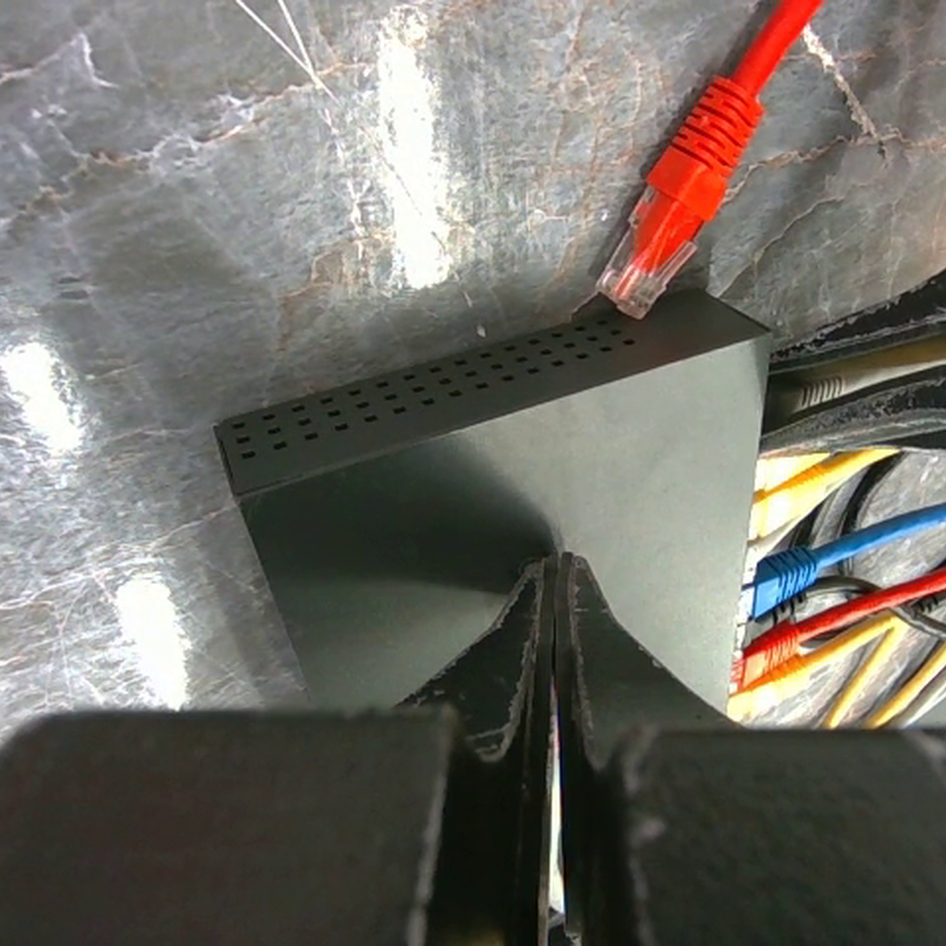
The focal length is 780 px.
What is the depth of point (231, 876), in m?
0.030
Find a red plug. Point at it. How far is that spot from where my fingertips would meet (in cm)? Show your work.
Where the fingertips would meet: at (554, 572), depth: about 14.9 cm
Red plug: at (684, 192), depth: about 13.9 cm
Ahead = object depth - fingertip depth = 13.9 - 14.9 = -1.0 cm
Right of the fingertips: about 2.4 cm
Down from the fingertips: about -7.0 cm
Total distance = sqrt(ahead^2 + right^2 + down^2) = sqrt((-1.0)^2 + 2.4^2 + (-7.0)^2) = 7.5 cm
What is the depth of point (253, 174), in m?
0.112
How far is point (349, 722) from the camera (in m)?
0.034
